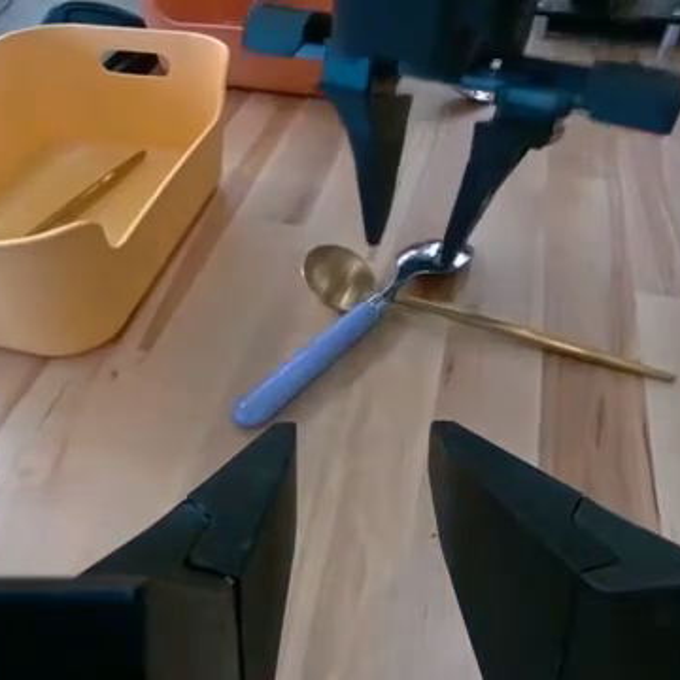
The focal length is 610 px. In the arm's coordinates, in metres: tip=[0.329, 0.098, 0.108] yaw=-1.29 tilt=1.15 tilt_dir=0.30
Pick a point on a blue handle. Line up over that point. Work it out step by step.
Blue handle: at (272, 395)
Spot straight below the gripper: (360, 679)
Gap right in the image ~ -0.032 m
Gap up in the image ~ 0.109 m
Image right, in the arm's axes = (cos(yaw), sin(yaw)) = (cos(-1.29), sin(-1.29)) = (0.277, -0.961)
Image up, in the arm's axes = (-sin(yaw), cos(yaw)) = (0.961, 0.277)
Move = gap right * image right + gap up * image up = -0.032 * (0.277, -0.961) + 0.109 * (0.961, 0.277) = (0.096, 0.061) m
Target = tip + move = (0.329, 0.098) + (0.096, 0.061) = (0.425, 0.159) m
Length of the move = sqrt(0.096**2 + 0.061**2) = 0.114 m
Lined up already (within 0.02 m)? 0.114 >= 0.02, so no
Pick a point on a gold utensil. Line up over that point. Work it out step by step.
Gold utensil: at (74, 206)
Spot straight below the gripper: (360, 679)
Gap right in the image ~ -0.157 m
Gap up in the image ~ 0.251 m
Image right, in the arm's axes = (cos(yaw), sin(yaw)) = (cos(-1.29), sin(-1.29)) = (0.277, -0.961)
Image up, in the arm's axes = (-sin(yaw), cos(yaw)) = (0.961, 0.277)
Move = gap right * image right + gap up * image up = -0.157 * (0.277, -0.961) + 0.251 * (0.961, 0.277) = (0.198, 0.220) m
Target = tip + move = (0.329, 0.098) + (0.198, 0.220) = (0.527, 0.318) m
Length of the move = sqrt(0.198**2 + 0.220**2) = 0.296 m
Lined up already (within 0.02 m)? 0.296 >= 0.02, so no
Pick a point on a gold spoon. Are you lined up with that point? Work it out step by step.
Gold spoon: at (339, 276)
Spot straight below the gripper: (360, 679)
Gap right in the image ~ -0.002 m
Gap up in the image ~ 0.185 m
Image right, in the arm's axes = (cos(yaw), sin(yaw)) = (cos(-1.29), sin(-1.29)) = (0.277, -0.961)
Image up, in the arm's axes = (-sin(yaw), cos(yaw)) = (0.961, 0.277)
Move = gap right * image right + gap up * image up = -0.002 * (0.277, -0.961) + 0.185 * (0.961, 0.277) = (0.177, 0.053) m
Target = tip + move = (0.329, 0.098) + (0.177, 0.053) = (0.506, 0.151) m
Length of the move = sqrt(0.177**2 + 0.053**2) = 0.185 m
Lined up (within 0.02 m)? 0.185 >= 0.02, so no
